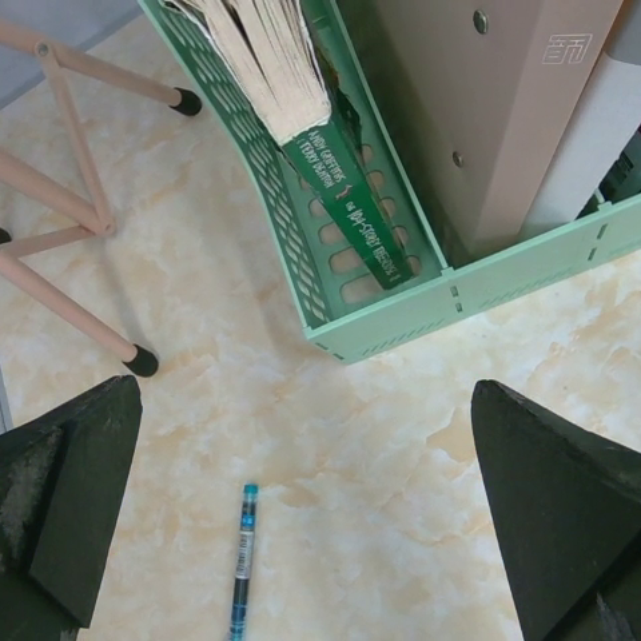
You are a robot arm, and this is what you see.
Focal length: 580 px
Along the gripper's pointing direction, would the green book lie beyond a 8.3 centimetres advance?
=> Yep.
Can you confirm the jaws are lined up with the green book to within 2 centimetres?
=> Nope.
